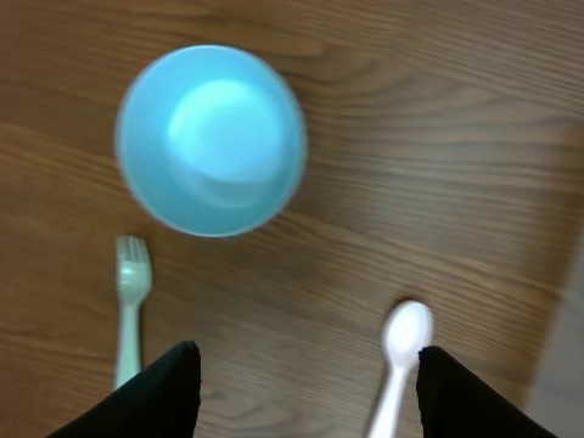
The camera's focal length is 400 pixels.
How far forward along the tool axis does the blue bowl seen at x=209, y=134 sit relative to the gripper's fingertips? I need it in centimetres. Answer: About 22.3 cm
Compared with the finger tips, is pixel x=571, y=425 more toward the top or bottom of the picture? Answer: Bottom
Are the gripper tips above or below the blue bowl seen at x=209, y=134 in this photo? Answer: Below
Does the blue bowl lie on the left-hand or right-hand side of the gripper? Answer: Left
